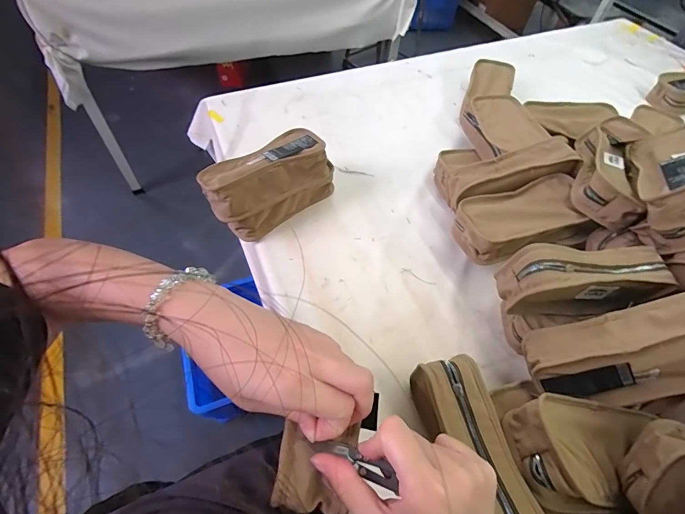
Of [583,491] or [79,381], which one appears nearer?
[583,491]

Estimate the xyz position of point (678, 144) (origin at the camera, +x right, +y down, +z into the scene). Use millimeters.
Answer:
(469, -157, 501)

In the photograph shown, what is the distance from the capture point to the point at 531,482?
327 mm

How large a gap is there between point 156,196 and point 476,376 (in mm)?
1658

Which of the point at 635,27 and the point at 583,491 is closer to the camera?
the point at 583,491

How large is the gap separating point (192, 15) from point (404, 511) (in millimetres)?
1436

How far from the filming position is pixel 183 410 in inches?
45.54

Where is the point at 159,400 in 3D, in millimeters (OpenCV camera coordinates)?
(-585, 459, 1149)

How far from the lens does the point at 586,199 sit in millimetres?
497

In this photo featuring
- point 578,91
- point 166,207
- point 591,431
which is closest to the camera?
point 591,431

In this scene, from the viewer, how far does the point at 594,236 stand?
20.77 inches

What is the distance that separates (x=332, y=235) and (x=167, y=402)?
0.941 m

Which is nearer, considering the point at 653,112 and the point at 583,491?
the point at 583,491

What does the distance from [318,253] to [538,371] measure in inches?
12.81

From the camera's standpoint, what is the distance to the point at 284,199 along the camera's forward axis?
0.551m

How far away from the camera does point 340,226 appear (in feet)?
1.930

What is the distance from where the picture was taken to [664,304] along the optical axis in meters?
0.370

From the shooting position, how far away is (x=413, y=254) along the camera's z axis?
56.6 centimetres

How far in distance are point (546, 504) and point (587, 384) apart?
0.425ft

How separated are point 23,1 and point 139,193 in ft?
2.480

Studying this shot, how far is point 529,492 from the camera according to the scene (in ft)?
1.074

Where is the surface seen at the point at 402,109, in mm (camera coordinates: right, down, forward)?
(130, -319, 776)

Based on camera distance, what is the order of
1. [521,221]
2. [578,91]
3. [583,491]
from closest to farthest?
[583,491], [521,221], [578,91]
